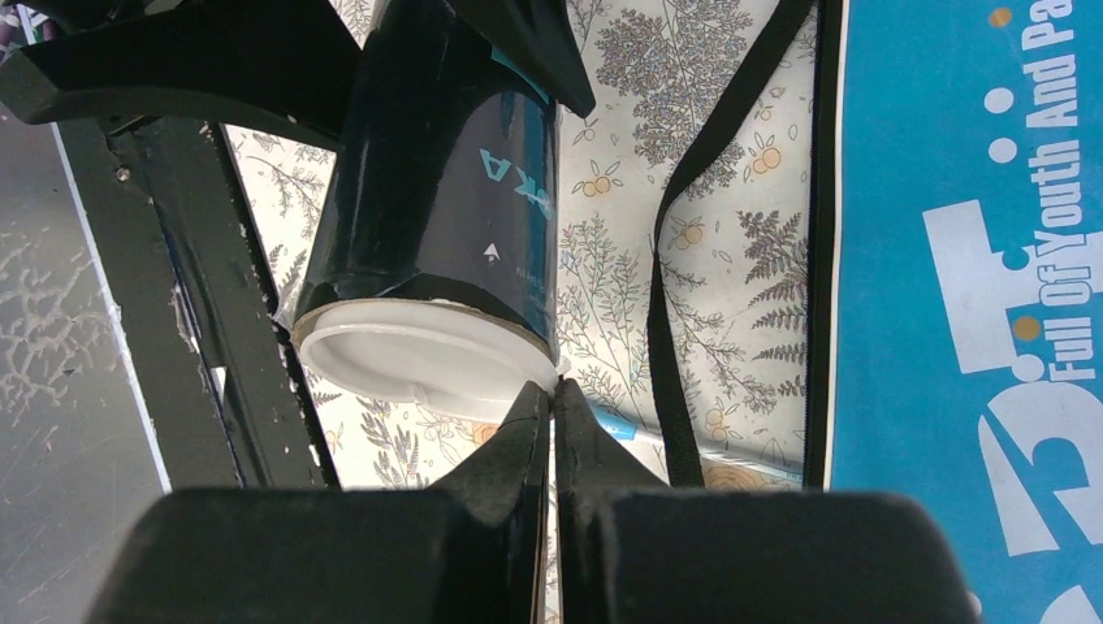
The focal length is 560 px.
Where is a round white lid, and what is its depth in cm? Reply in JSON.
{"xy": [407, 351], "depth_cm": 14.4}
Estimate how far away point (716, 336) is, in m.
0.322
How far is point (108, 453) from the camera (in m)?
0.412
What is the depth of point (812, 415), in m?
0.281
